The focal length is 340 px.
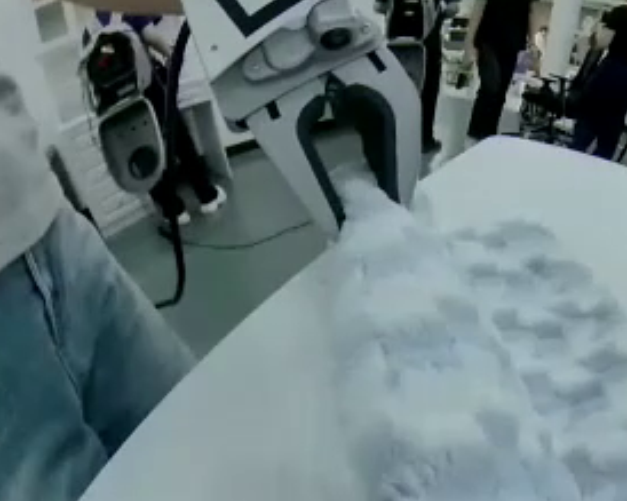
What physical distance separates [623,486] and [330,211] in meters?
0.23

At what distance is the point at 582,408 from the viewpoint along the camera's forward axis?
12.5 centimetres

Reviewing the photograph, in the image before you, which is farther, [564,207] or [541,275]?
[564,207]

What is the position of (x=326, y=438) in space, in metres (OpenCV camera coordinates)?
(0.002, 0.100, 0.174)

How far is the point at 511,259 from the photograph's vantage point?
25.5 cm

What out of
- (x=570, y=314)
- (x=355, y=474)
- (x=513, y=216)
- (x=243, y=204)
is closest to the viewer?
(x=355, y=474)

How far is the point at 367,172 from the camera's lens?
26.4cm

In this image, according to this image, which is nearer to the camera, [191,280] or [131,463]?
[131,463]

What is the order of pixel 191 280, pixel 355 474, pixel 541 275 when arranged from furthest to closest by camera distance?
pixel 191 280 > pixel 541 275 > pixel 355 474

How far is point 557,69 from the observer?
11.927 feet

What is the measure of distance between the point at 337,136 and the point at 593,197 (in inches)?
127.57

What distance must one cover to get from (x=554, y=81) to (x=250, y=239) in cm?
334.6

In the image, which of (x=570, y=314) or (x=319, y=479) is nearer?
(x=319, y=479)

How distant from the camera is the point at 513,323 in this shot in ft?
0.64

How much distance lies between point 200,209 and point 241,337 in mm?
2524

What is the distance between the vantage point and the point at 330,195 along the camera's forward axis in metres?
0.24

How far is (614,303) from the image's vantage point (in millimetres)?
193

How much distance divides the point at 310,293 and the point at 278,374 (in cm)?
7.4

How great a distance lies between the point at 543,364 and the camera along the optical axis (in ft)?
0.51

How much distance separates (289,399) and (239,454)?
0.144ft

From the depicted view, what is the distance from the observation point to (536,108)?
10.945ft

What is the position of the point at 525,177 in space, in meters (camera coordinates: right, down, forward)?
(0.263, -0.112, 0.410)

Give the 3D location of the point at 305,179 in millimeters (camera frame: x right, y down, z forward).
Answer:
(-6, -44, 233)
